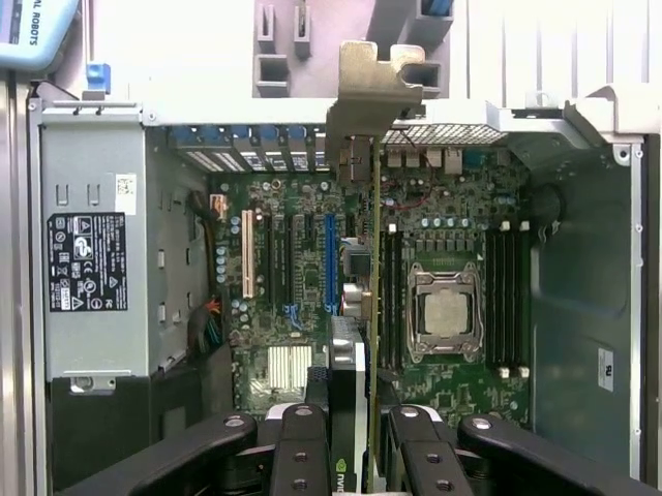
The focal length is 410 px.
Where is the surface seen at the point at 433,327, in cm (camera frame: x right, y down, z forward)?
(10.5, 7.5, 41.1)

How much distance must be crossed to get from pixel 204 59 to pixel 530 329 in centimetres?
44.3

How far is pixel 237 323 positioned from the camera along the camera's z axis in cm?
41.0

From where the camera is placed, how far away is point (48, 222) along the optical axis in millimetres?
260

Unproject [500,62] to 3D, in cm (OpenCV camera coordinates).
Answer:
(18.5, -20.7, 43.9)

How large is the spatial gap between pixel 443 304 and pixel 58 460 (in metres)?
0.337

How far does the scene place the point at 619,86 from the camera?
0.272m

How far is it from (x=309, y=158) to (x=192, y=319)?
171mm

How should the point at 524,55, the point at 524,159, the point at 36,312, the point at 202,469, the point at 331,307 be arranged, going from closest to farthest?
1. the point at 202,469
2. the point at 36,312
3. the point at 524,159
4. the point at 331,307
5. the point at 524,55

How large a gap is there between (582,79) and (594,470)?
1.591 feet

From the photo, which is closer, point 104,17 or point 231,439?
point 231,439

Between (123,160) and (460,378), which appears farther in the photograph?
(460,378)

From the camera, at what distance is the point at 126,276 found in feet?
0.864

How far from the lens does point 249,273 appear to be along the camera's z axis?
39.7cm

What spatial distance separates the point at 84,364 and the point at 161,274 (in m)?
0.075

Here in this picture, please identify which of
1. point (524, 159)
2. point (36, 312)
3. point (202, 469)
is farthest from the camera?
point (524, 159)

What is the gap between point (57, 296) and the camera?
26.1 centimetres

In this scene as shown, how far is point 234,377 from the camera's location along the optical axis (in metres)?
0.411

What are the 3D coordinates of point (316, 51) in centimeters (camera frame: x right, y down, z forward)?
(-1.5, -21.2, 42.5)

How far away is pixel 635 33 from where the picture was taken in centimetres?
44.3

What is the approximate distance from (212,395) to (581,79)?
49.4 centimetres

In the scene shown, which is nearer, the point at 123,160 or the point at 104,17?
the point at 123,160

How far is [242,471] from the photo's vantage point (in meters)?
0.093
